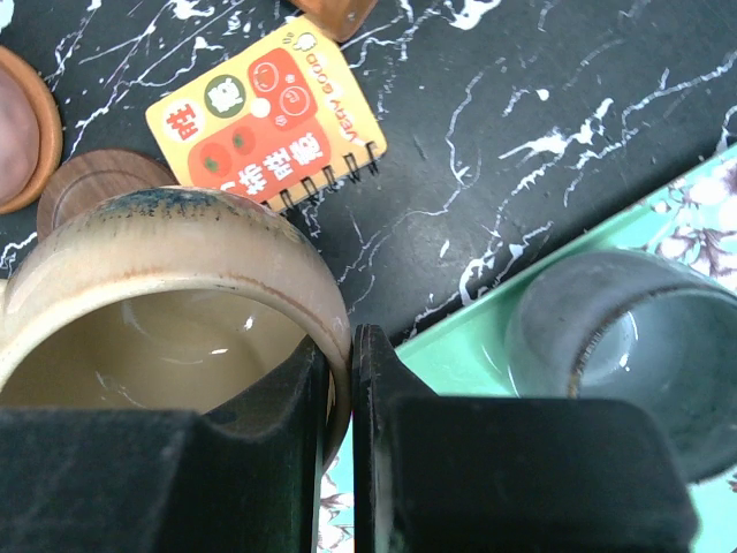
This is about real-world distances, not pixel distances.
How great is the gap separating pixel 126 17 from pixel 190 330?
0.181m

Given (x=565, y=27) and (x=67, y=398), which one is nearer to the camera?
(x=67, y=398)

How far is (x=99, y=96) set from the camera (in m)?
0.240

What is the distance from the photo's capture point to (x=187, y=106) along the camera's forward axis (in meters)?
0.231

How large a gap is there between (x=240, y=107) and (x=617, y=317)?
0.197m

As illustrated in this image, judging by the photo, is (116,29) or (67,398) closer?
(67,398)

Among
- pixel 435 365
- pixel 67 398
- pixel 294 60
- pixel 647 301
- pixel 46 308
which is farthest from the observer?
pixel 435 365

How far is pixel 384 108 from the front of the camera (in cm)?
23.9

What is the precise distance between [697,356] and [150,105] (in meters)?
0.297

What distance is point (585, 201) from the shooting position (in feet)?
0.801

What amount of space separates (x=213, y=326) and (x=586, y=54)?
0.742ft

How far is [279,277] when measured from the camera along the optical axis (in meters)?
0.107

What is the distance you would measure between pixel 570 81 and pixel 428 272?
12.4 centimetres

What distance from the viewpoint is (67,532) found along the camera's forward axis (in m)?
0.028

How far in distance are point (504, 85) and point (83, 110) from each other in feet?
0.739

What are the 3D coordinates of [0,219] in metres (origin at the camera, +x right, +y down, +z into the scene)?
(-0.207, -0.034, 0.252)

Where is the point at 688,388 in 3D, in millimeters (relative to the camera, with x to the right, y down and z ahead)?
(146, 49, 205)

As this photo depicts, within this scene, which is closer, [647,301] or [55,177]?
[647,301]

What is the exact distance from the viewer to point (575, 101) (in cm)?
23.6

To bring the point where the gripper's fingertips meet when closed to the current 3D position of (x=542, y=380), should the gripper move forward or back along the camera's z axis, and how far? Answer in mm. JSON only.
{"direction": "forward", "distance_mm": 32}

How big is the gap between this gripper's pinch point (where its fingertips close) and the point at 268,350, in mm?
36

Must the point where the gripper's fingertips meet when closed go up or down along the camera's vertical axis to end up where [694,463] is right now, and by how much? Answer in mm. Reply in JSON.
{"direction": "down", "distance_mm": 55}

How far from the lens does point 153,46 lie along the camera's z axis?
236 mm

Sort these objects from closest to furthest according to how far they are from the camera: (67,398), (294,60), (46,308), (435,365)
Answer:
1. (46,308)
2. (67,398)
3. (294,60)
4. (435,365)

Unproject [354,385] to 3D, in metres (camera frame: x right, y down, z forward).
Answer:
(-0.004, 0.027, 0.115)

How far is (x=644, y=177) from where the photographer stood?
0.792 feet

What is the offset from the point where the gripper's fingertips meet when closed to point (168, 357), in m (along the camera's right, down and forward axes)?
(-0.064, 0.011, 0.013)
